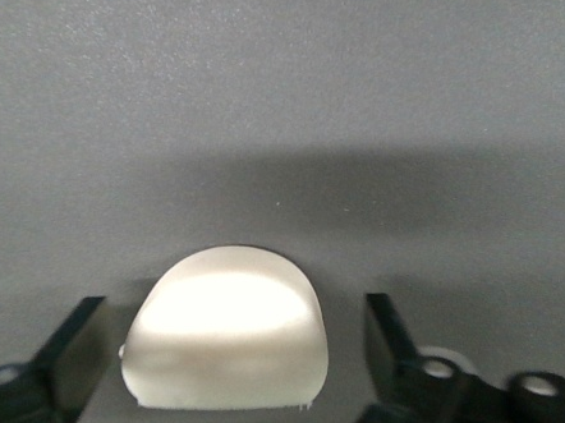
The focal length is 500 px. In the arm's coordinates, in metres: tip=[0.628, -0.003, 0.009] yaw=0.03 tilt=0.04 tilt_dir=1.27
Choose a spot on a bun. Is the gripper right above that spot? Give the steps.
Bun: pixel (229, 345)
Going straight down, the gripper lands at: (238, 332)
Offset right in the image ≈ -0.002 m
Offset up in the image ≈ 0.003 m
Image right, in the arm's axes = (cos(yaw), sin(yaw)) = (cos(0.03), sin(0.03)) = (1.000, 0.030)
Image up, in the arm's axes = (-sin(yaw), cos(yaw)) = (-0.030, 1.000)
Move = offset right · image right + offset up · image up = -0.002 · (1.000, 0.030) + 0.003 · (-0.030, 1.000) = (-0.002, 0.003) m
Goal = tip + move = (0.628, -0.003) + (-0.002, 0.003) = (0.626, 0.000) m
Distance to move = √((-0.002)² + 0.003²) = 0.004 m
Lined up (within 0.02 m)? 0.004 < 0.02, so yes
